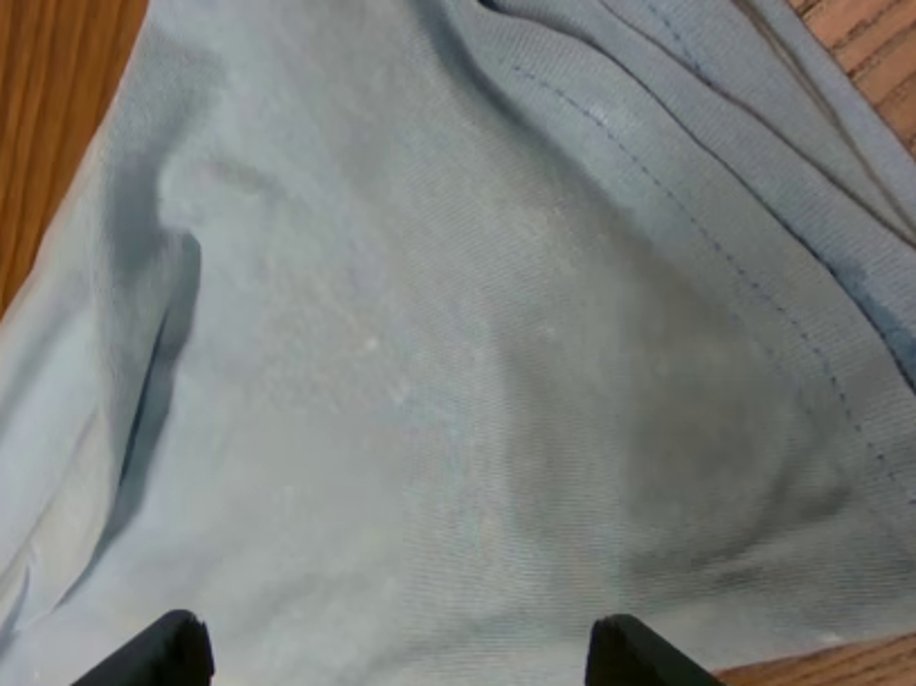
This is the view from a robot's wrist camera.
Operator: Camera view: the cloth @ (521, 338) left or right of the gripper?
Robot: Right
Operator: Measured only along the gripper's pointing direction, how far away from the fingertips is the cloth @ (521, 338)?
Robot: 68 mm
